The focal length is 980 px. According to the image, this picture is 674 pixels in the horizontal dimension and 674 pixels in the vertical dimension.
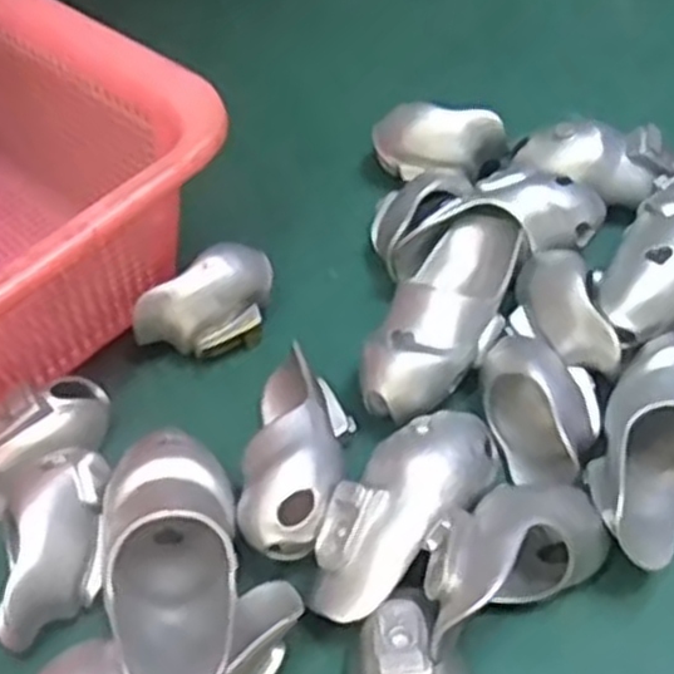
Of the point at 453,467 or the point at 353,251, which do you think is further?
the point at 353,251

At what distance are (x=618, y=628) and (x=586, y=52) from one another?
29.3 cm

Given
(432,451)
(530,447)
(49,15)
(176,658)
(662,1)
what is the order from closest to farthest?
(176,658) → (432,451) → (530,447) → (49,15) → (662,1)

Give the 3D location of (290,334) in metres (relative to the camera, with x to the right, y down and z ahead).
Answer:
(-0.018, -0.001, 0.394)

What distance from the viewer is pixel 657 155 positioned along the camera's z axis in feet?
1.29

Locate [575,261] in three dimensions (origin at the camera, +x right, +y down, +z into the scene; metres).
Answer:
(0.088, -0.028, 0.358)

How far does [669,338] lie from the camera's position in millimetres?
335

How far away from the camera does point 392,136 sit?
422mm

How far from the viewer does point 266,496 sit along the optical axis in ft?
1.02

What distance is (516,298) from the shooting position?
0.37 m

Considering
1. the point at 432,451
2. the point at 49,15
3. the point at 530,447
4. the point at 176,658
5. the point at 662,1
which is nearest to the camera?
the point at 176,658

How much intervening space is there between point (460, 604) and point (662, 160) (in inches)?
8.47

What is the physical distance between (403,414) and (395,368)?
1.6 centimetres

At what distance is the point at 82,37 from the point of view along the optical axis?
376 millimetres

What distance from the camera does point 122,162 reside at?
395 mm

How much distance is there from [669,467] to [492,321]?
0.268ft

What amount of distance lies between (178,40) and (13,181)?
120 mm

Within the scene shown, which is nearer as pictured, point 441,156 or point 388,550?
point 388,550

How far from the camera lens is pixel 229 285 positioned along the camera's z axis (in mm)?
377

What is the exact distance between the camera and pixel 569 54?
0.48m

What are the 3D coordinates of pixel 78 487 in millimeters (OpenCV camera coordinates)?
(-84, 49, 325)

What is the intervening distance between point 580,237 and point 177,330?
0.523ft

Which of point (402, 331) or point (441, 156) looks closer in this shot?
point (402, 331)
